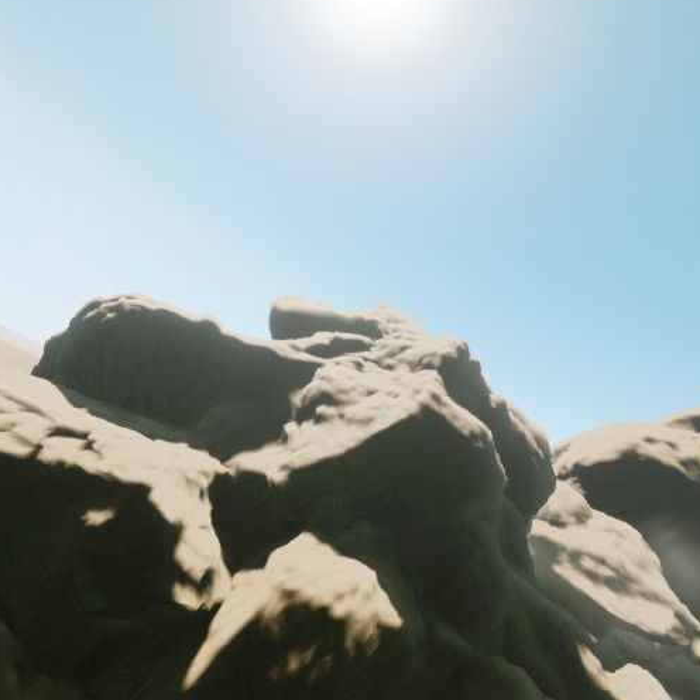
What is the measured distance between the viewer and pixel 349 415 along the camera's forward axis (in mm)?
42210

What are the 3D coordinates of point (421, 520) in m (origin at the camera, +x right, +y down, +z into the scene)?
(6.37, 15.16, 38.93)

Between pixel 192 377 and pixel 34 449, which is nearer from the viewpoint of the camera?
pixel 34 449

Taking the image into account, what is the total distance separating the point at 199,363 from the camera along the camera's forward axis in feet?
163

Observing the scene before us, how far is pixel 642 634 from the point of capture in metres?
66.2

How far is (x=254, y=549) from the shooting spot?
33.4 metres

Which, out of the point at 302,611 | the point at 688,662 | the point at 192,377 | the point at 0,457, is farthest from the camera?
the point at 688,662

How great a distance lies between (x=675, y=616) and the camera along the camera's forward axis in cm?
6764

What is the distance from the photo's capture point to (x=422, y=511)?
3932cm

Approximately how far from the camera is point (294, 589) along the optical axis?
26650mm

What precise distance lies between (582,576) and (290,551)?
70.1 m

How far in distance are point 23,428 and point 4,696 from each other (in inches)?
579

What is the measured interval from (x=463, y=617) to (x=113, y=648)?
24.2 meters

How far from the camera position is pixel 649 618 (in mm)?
66253

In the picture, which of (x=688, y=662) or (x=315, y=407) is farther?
(x=688, y=662)

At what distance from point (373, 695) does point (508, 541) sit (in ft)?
113

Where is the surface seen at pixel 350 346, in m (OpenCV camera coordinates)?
(0.28, -0.15, 58.99)

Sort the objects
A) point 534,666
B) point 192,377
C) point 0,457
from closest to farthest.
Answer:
point 0,457 → point 534,666 → point 192,377

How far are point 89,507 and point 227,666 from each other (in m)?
11.5

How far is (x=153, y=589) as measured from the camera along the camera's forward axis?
24.3 meters

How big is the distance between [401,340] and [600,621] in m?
62.6

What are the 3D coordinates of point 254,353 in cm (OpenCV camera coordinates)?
(-1007, 65, 4937)

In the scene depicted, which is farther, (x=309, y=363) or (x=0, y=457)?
(x=309, y=363)
